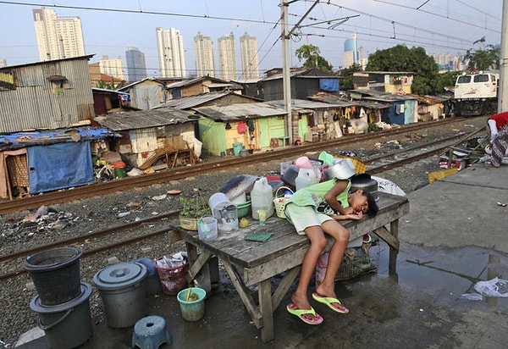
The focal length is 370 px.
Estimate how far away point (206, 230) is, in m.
3.77
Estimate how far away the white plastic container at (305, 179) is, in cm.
451.6
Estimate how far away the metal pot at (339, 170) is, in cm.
446.9
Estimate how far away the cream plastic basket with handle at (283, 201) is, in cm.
423.8
